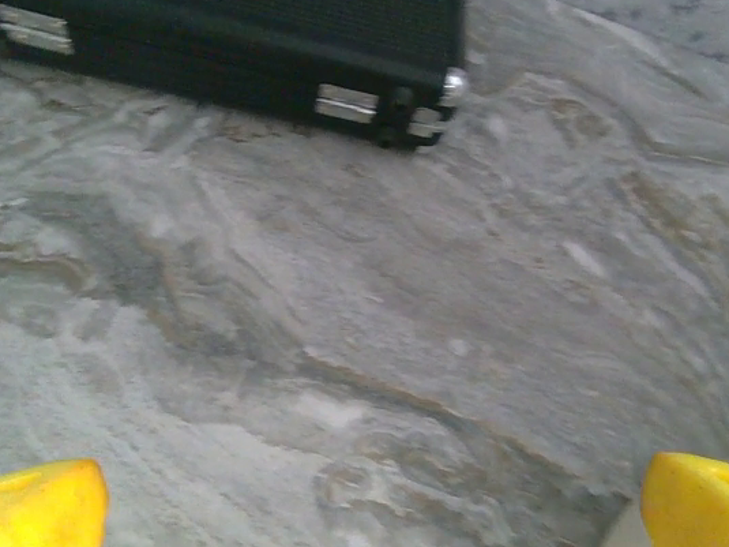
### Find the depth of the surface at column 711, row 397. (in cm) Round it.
33 cm or so.

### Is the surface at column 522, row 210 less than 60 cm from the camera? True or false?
true

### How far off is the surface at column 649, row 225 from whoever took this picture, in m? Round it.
I'd estimate 0.37 m.

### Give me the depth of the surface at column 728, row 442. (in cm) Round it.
The camera is 31 cm from the surface at column 728, row 442.

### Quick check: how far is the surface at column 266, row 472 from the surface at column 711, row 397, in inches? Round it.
roughly 11 in

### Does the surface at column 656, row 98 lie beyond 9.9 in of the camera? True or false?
true

